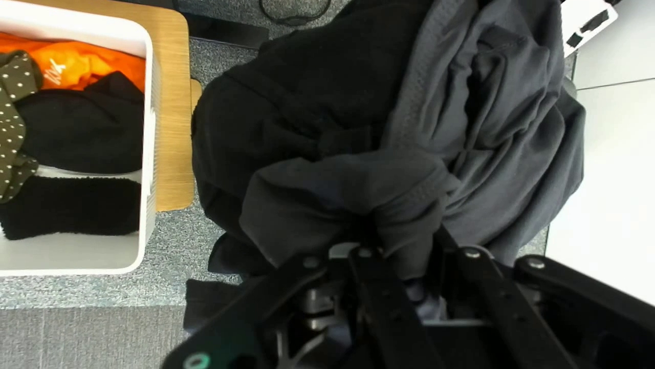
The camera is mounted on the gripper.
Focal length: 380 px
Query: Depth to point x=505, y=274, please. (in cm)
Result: 11.9 centimetres
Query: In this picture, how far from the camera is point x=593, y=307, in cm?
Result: 10.2 centimetres
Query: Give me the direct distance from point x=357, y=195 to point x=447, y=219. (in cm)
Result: 4.8 centimetres
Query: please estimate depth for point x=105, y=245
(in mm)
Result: 529 millimetres
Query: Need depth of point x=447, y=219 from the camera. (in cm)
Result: 15.8 centimetres
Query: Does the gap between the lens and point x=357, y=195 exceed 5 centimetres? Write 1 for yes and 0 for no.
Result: 1
